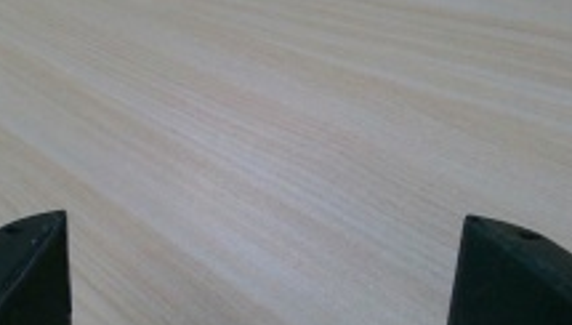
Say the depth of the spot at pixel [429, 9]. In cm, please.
approx. 20.5 centimetres

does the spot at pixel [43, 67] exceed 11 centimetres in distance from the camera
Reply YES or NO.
YES

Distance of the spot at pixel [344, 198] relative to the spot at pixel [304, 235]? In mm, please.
approx. 16 millimetres

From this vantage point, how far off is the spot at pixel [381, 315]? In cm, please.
approx. 13.8 centimetres

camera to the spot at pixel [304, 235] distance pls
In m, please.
approx. 0.155 metres

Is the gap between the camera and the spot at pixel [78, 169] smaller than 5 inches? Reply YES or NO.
NO

